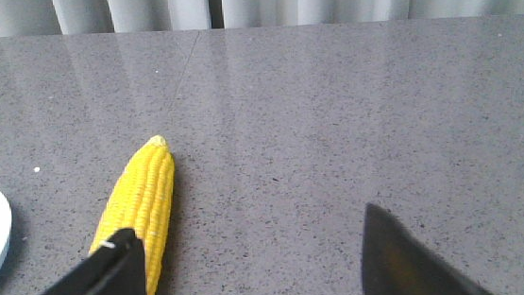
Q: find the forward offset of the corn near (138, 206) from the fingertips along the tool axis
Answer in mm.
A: 195 mm
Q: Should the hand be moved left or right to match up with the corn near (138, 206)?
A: Left
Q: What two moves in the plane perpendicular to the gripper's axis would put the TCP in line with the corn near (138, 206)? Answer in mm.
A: Left 83 mm, then down 98 mm
